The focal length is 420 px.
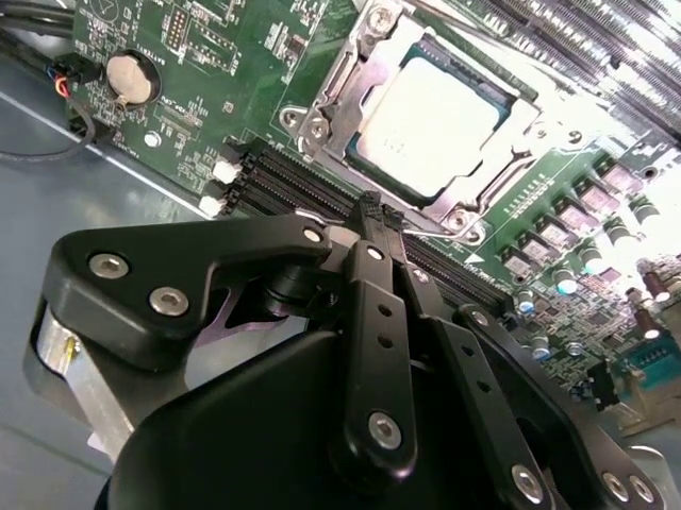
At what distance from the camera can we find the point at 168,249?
3.22 inches

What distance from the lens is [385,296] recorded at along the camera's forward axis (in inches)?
3.84

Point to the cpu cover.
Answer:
(341,77)

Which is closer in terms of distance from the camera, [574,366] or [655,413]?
[655,413]

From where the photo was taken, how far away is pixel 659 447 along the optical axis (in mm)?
184

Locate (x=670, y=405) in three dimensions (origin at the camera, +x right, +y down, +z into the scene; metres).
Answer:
(0.149, 0.069, 0.188)

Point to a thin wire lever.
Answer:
[427, 232]

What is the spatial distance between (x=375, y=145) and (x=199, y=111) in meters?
0.079

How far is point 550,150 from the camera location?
0.520 feet

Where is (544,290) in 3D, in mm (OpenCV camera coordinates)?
(96, 18, 196)

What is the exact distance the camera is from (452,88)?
14.7cm

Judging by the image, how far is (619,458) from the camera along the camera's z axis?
84mm

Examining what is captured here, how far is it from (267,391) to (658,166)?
164mm

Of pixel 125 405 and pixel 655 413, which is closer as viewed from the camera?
pixel 125 405

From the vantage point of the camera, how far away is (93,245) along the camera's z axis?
7.3 cm

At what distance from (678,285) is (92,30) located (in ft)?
0.877

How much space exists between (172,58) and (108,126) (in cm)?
5.2

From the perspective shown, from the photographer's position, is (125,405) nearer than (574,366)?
Yes

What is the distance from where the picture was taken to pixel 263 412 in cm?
6.4
